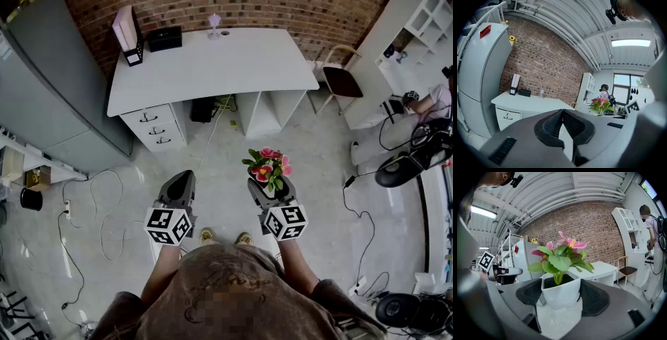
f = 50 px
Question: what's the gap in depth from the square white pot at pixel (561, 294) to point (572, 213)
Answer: approx. 107.4 cm

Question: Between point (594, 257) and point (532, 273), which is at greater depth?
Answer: point (594, 257)

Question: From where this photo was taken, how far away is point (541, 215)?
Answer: approx. 140.9 cm

